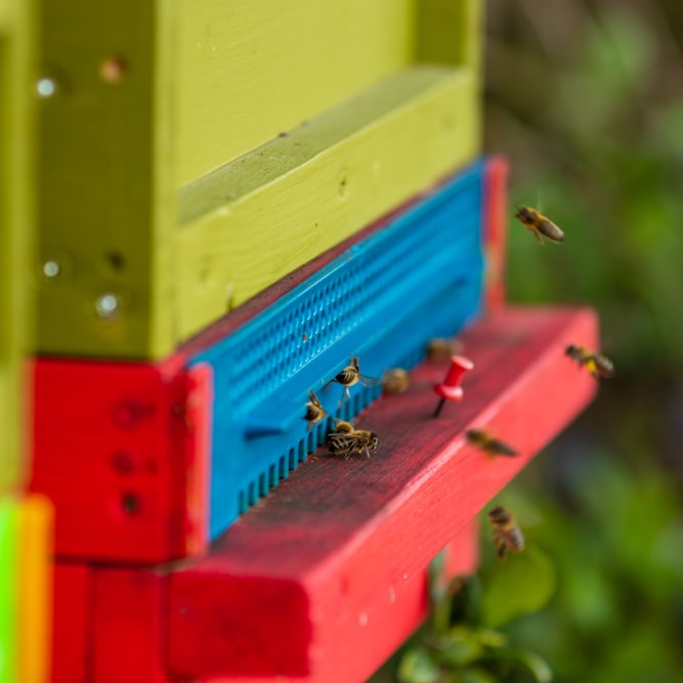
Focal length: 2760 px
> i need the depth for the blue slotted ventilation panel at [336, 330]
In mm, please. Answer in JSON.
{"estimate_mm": 832}
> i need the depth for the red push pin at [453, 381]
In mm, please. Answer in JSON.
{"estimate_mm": 876}
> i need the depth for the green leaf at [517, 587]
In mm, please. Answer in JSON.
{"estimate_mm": 977}
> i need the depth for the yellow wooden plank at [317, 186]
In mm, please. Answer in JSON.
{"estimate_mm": 829}
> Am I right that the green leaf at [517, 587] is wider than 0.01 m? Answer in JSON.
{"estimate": true}
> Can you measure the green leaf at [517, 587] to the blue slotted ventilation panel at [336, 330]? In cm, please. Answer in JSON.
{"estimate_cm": 18.3}
